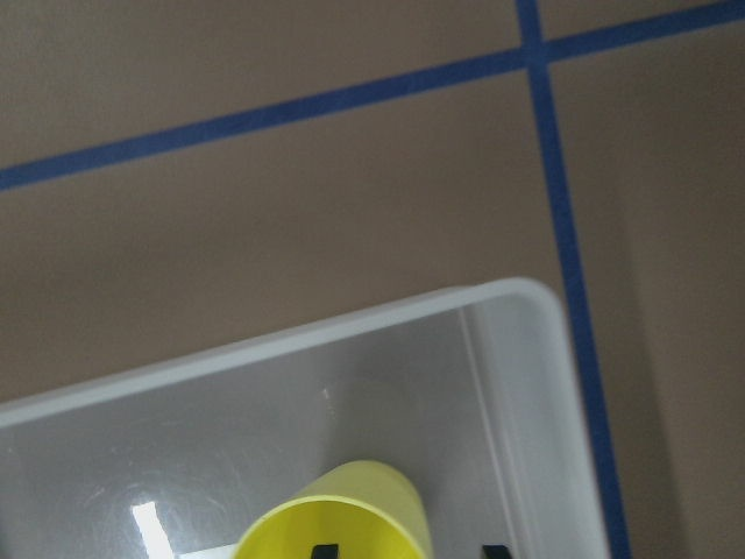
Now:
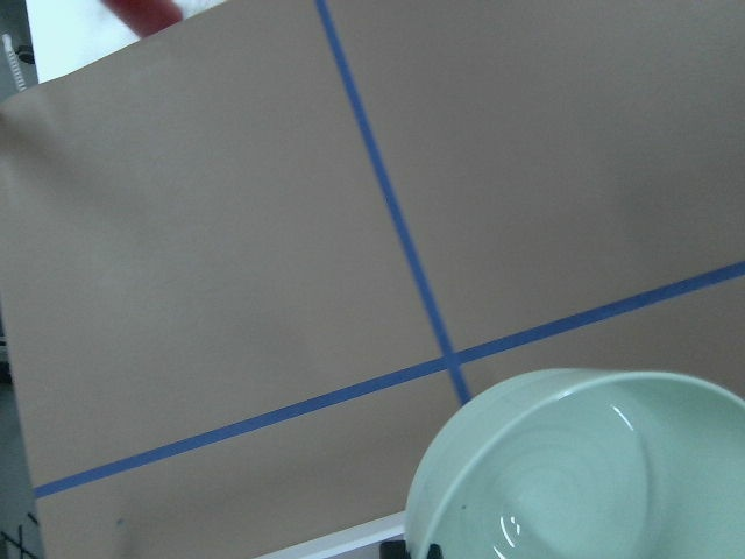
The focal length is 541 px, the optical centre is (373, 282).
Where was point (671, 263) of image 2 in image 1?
out of view
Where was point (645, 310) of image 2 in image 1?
out of view
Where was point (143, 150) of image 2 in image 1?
out of view
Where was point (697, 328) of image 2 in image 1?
out of view
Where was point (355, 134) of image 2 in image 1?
out of view
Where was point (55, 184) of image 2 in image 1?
out of view
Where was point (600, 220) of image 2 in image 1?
out of view
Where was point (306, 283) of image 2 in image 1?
out of view
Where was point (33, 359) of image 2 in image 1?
out of view
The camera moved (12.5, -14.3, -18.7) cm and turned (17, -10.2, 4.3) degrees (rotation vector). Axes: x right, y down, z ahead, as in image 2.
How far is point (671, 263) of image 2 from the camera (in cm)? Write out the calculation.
Same point in image 1: out of view, so can't triangulate
Depth ~ 41.3 cm
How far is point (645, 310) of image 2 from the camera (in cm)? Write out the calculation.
Same point in image 1: out of view, so can't triangulate
Depth ~ 40.9 cm
